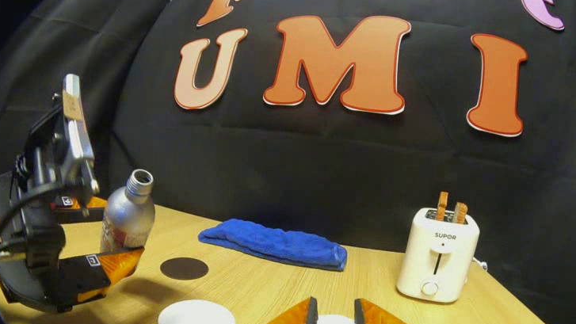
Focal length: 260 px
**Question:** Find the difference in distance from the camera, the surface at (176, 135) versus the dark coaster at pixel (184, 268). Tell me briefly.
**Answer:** 14.4 in.

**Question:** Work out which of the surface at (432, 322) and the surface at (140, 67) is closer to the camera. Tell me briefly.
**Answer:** The surface at (432, 322) sits closer.

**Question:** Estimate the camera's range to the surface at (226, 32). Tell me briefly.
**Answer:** That's 28.5 in.

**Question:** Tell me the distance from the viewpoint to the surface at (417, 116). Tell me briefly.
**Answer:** The camera is 19.1 in from the surface at (417, 116).

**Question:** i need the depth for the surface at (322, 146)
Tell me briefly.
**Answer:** Somewhere near 23.4 in.

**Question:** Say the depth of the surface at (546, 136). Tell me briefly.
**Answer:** Roughly 13.1 in from the viewpoint.

